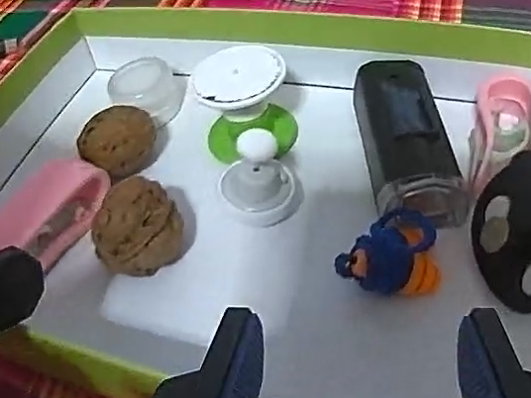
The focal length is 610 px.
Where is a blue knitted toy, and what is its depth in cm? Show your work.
Position in the image: (393, 265)
Edges: (344, 253), (431, 251)
Size in pixels = √((431 − 344)² + (253 − 251)²) = 87 px
True size ≈ 2.4 cm
Distance from the camera = focal length × true size ÷ size in pixels = 610 × 2.4 ÷ 87 = 16.8 cm
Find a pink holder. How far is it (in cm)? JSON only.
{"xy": [508, 112], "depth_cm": 20.0}
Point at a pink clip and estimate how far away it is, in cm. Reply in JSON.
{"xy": [53, 211], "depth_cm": 17.6}
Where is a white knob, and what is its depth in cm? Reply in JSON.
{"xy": [259, 182], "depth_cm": 18.5}
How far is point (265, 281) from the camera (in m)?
0.18
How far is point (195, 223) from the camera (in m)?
0.20
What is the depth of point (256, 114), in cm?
20.6
